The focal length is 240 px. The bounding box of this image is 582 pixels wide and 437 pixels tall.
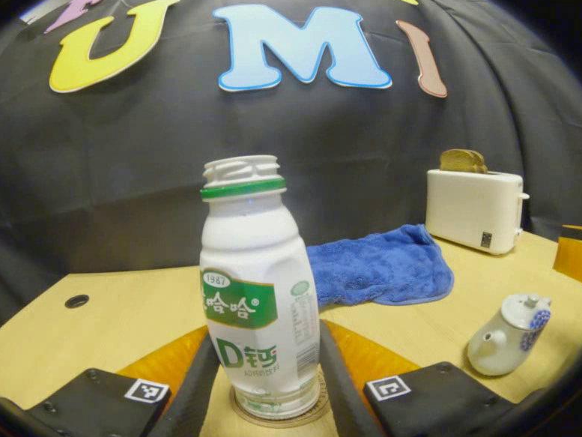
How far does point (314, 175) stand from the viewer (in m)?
0.445

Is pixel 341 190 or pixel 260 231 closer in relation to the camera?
pixel 260 231

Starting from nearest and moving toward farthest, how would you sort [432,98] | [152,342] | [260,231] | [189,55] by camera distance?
[260,231], [152,342], [189,55], [432,98]

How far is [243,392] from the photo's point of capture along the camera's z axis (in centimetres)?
10.4

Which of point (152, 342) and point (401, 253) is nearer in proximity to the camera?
point (152, 342)

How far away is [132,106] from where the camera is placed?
33.8 centimetres

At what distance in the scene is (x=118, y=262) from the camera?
401mm

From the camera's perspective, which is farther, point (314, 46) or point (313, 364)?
point (314, 46)

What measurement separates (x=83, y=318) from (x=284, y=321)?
1.242ft

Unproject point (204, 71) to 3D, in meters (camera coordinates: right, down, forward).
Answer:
(-0.158, -0.332, 0.358)

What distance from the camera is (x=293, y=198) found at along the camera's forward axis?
445 millimetres

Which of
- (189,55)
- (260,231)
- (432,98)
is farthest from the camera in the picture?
(432,98)

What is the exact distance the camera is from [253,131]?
404 millimetres

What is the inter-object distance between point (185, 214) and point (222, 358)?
361 mm

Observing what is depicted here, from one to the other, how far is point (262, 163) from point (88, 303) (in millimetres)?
443

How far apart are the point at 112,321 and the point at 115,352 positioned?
0.082 meters

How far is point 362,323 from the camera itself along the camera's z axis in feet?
0.815

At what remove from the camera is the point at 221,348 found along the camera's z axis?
0.332ft

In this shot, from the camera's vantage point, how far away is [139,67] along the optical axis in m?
0.320

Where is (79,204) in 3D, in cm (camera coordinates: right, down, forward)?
(-43.8, -3.6, 34.7)

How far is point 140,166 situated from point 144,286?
26.1cm

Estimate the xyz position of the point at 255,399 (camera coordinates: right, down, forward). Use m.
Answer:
(-0.017, 0.125, 0.102)

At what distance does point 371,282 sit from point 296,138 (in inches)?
12.33
